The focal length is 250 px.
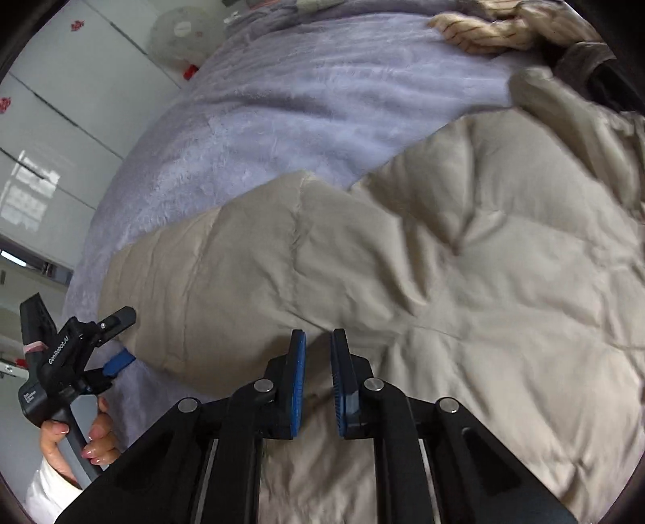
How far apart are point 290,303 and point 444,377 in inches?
3.46

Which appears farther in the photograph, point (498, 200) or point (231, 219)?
point (231, 219)

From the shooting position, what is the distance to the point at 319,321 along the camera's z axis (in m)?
0.126

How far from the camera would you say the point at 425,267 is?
112mm

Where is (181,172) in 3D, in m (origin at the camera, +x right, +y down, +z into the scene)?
(-0.205, -0.157, 0.313)

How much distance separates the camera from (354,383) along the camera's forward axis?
79 mm

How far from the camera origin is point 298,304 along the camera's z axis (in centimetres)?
13.3

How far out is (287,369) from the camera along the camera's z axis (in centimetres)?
8.7

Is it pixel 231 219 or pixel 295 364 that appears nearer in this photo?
pixel 295 364

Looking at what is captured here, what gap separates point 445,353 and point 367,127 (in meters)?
0.201

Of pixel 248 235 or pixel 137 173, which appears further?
pixel 137 173

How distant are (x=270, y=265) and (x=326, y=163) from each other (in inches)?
4.35

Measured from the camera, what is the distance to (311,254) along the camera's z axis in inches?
5.41

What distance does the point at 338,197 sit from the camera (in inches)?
5.76

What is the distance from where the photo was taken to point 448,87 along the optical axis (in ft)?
0.582

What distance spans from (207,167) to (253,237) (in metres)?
0.192

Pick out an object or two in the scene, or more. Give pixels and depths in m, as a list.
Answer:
- whole beige puffer jacket (444,258): 0.110 m

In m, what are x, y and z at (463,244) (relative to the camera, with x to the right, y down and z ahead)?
(0.073, -0.016, 0.107)
